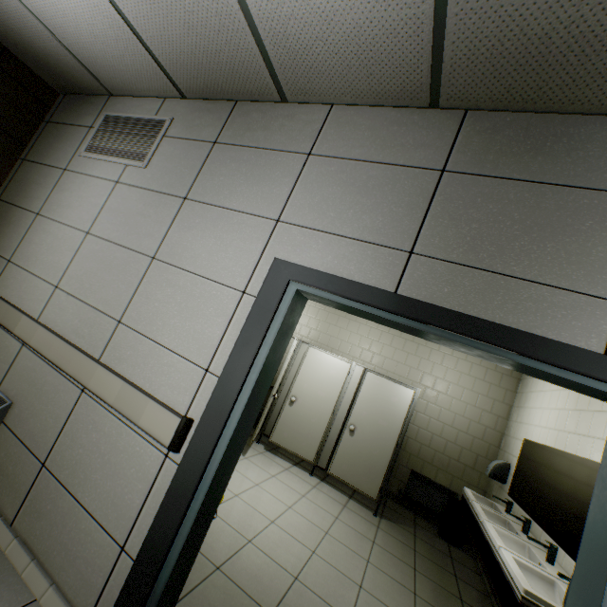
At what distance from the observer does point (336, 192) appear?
5.84ft

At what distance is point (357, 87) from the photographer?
178 centimetres

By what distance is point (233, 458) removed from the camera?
1.65 metres

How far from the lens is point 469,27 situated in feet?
4.24

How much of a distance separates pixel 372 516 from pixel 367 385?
1.85 meters

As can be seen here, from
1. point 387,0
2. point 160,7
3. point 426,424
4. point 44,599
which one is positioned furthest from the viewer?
point 426,424

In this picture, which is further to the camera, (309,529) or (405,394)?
(405,394)

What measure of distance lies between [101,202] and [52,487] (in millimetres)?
2073

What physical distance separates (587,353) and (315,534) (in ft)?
11.0

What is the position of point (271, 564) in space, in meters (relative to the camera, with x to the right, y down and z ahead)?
(-0.27, 2.24, 2.61)

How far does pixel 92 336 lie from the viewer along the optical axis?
2.10 meters

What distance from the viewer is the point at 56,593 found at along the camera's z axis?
62.8 inches

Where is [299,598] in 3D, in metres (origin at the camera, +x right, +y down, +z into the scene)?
(-0.03, 2.31, 2.37)

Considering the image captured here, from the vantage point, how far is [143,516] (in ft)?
5.19

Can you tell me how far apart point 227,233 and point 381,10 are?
1351 mm

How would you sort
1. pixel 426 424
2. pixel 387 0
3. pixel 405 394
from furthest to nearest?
pixel 426 424 → pixel 405 394 → pixel 387 0

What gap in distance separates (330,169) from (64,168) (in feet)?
8.78

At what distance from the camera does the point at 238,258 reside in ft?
6.15

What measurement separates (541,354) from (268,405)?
4365 mm

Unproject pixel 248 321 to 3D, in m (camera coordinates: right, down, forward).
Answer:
(-0.30, 0.10, 1.69)

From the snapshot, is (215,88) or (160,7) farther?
(215,88)

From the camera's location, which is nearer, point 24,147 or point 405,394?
point 24,147

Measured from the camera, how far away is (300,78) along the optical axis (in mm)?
1881
